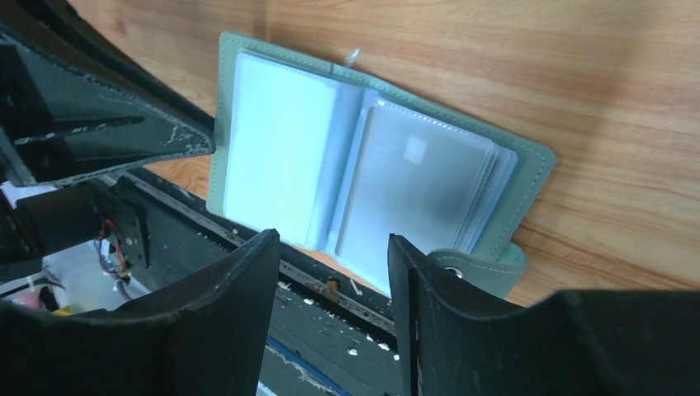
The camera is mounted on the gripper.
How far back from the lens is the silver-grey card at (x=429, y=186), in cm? Approx. 15 centimetres
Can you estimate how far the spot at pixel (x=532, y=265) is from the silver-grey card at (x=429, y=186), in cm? Approx. 5 centimetres
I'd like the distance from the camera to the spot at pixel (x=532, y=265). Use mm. Approx. 145 millimetres
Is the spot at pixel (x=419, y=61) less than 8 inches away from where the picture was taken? Yes
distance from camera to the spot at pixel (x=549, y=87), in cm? Approx. 12 centimetres
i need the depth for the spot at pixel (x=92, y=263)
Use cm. Approx. 49 centimetres
